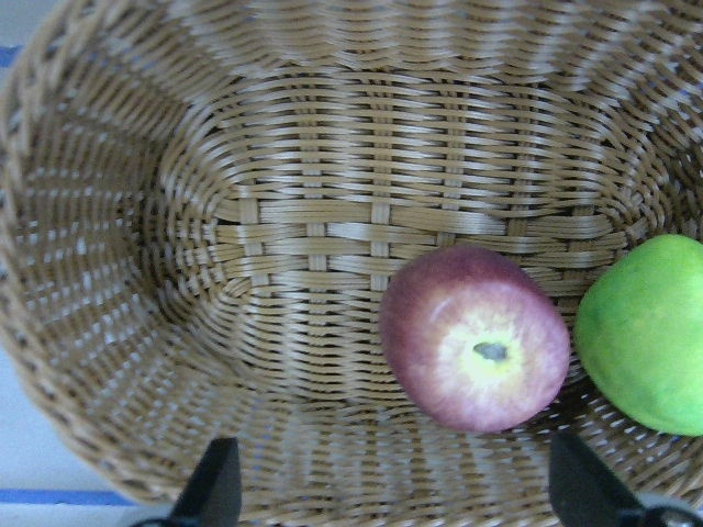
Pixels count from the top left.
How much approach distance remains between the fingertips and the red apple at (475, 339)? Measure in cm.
2.4 centimetres

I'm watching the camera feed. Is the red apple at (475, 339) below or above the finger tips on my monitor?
above

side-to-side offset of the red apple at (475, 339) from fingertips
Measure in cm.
3.1 centimetres to the right

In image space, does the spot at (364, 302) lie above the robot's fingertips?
yes

